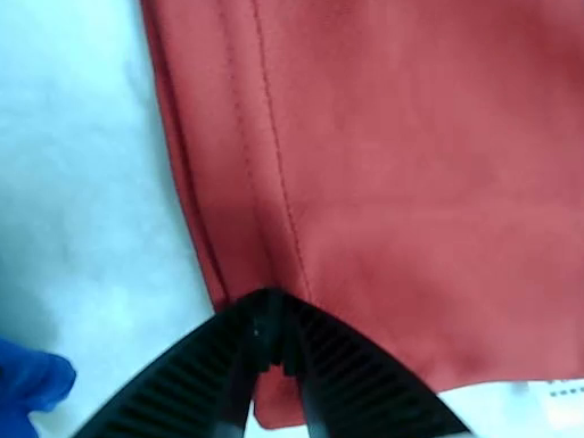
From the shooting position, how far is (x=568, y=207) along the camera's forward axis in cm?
14.9

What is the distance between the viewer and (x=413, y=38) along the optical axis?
125 mm

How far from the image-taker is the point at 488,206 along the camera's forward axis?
14.4cm

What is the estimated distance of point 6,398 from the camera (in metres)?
0.102

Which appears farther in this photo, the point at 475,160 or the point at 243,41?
the point at 475,160

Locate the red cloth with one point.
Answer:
[433,158]

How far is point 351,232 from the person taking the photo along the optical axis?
0.439 ft

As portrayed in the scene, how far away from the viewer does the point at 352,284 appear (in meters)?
0.138

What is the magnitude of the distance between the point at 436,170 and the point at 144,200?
0.246ft

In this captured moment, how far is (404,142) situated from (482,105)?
2.3 centimetres

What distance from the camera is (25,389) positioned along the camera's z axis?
0.104 metres

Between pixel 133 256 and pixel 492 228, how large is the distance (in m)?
0.097

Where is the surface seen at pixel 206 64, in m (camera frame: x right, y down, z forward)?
(-0.019, -0.034, 0.114)

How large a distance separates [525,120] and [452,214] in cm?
3.2

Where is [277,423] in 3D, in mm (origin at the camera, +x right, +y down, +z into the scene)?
(-4, 55, 138)

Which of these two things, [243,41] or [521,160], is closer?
[243,41]

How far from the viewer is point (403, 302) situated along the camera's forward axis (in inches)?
5.63
